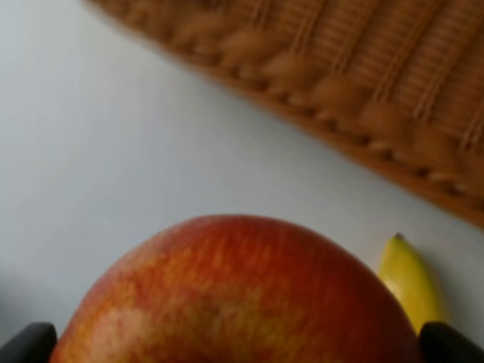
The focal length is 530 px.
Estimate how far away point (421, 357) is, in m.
0.101
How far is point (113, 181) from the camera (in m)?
0.308
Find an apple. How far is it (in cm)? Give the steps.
Position in the image: (234, 317)
Edges: (74, 314), (404, 314)
Span in pixels = 404 - 74 = 330 px
True span ~ 6.2 cm
Distance from the camera = focal length * true span / span in pixels = 530 * 6.2 / 330 = 10.0 cm
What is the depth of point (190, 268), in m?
0.095
